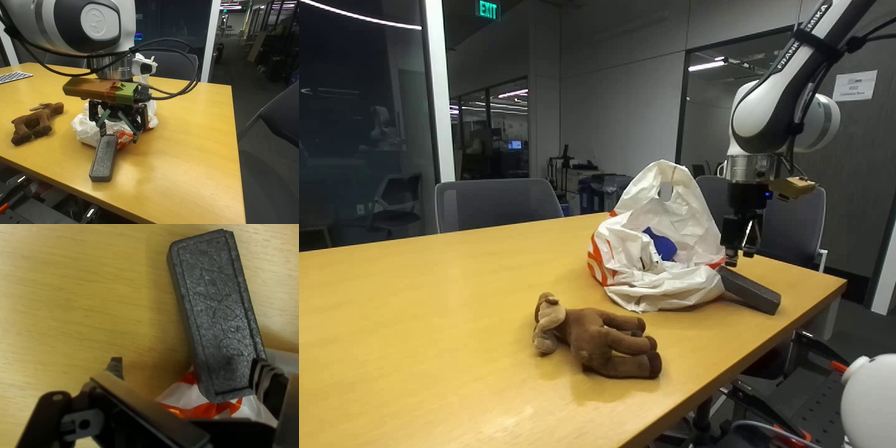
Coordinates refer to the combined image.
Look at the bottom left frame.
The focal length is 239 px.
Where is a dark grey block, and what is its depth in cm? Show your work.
Location: (216, 308)
Edges: (198, 235), (239, 397)
Apparent span = √((239 − 198)² + (397 − 235)²) = 167 px
Physical span ≈ 12.2 cm
Distance from the camera = focal length × physical span ÷ apparent span = 239 × 12.2 ÷ 167 = 17.5 cm
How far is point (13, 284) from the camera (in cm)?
21.4
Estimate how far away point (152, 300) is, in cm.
21.9
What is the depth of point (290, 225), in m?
0.202
